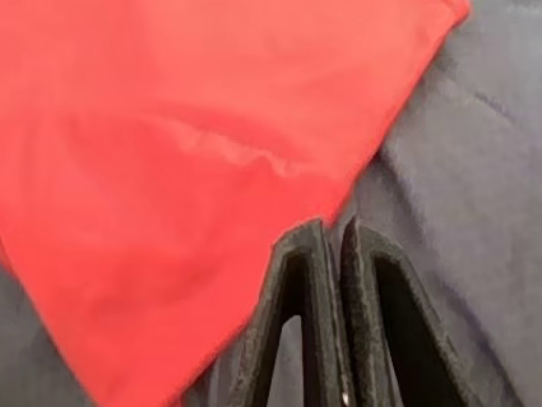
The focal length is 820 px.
The point at (x=194, y=319) and the point at (x=1, y=406): distance?
A. 17.4 centimeters
B. 5.1 centimeters
C. 32.3 centimeters
D. 9.4 centimeters
D.
The point at (x=13, y=387) and the point at (x=226, y=13): distance?
A. 33.2 centimeters
B. 17.3 centimeters
B.
The point at (x=170, y=343) and the point at (x=455, y=130): distance?
A. 13.6 centimeters
B. 8.7 centimeters
A.
